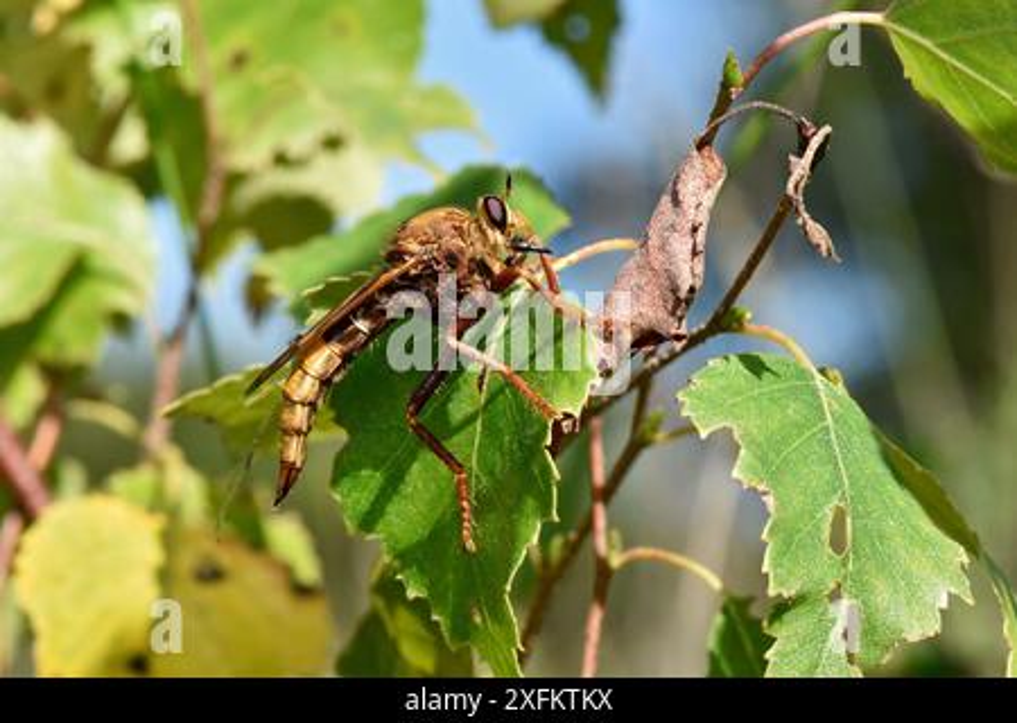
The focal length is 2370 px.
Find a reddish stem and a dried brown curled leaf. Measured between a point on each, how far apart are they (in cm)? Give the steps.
Reddish stem: at (597, 552), depth ≈ 16.9 cm
Dried brown curled leaf: at (665, 263), depth ≈ 14.8 cm
Gap in the image plane ≈ 2.0 cm
Depth gap = 16.9 − 14.8 = 2.1 cm
Total distance = √(gap in the image plane² + depth gap²) = √(2.0² + 2.1²) = 2.9 cm
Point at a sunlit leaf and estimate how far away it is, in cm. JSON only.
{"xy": [428, 486], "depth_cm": 15.5}
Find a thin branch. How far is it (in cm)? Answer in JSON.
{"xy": [586, 527], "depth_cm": 17.3}
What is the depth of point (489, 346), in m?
0.15
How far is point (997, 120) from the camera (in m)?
0.16
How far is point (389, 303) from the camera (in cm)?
16.1
